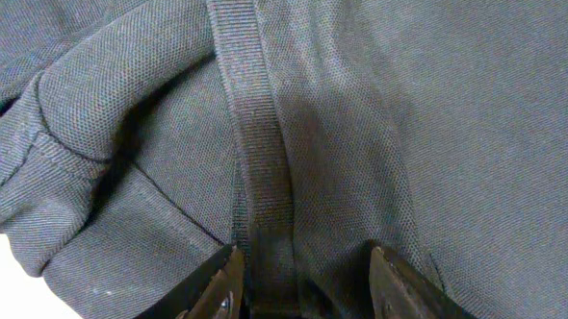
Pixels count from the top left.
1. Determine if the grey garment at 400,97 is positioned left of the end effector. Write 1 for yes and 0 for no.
0
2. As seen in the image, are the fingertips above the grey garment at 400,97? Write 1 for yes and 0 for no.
0
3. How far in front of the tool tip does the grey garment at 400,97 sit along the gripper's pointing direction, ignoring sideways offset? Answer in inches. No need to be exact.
roughly 2 in
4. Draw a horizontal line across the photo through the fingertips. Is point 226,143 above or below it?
above
